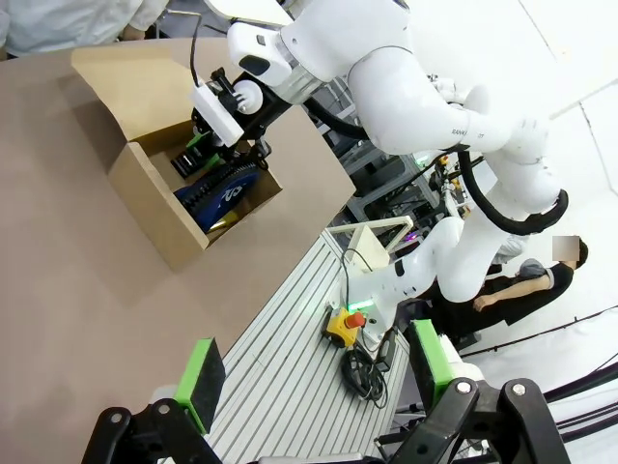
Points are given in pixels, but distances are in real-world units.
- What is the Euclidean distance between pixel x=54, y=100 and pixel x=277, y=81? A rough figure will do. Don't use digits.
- fourteen inches
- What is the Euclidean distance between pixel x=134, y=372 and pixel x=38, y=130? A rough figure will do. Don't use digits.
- fourteen inches
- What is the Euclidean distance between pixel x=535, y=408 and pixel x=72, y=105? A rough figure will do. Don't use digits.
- twenty-five inches
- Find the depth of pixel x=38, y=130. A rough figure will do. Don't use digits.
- fifteen inches
